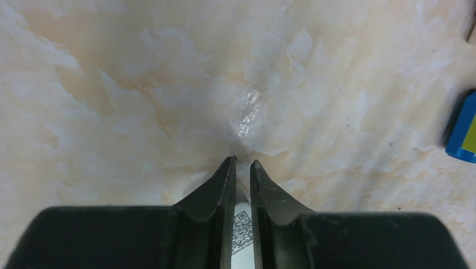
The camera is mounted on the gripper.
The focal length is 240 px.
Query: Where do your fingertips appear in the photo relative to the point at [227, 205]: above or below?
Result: above
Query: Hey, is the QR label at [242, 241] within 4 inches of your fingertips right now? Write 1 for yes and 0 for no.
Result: 1
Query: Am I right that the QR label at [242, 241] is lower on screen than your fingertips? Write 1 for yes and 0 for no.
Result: 1
